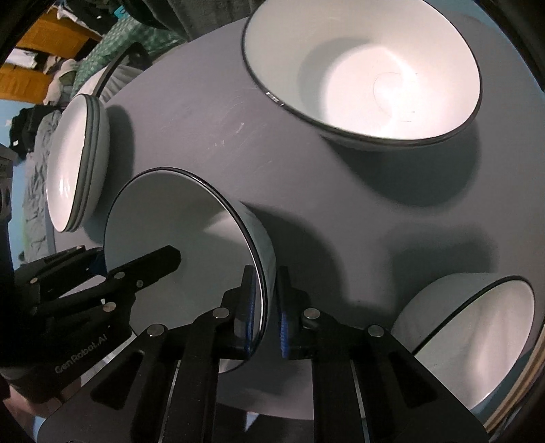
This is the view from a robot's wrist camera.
(1) checking depth order, pixel 92,160 or pixel 140,61 nearer the camera?
Solution: Pixel 92,160 is in front.
(2) what is distance of pixel 395,96 to the camera
Give it in millimeters.
Solution: Estimated at 107 mm.
(3) Can you tell me whether pixel 117,161 or pixel 390,313 is closer to the camera?
Solution: Pixel 390,313 sits closer.
(4) distance camera pixel 320,291
Give it in millimeters.
Solution: Its depth is about 135 mm.
(5) How far is pixel 368,196 from where the picture was taken in millimeters?
Solution: Estimated at 121 mm.
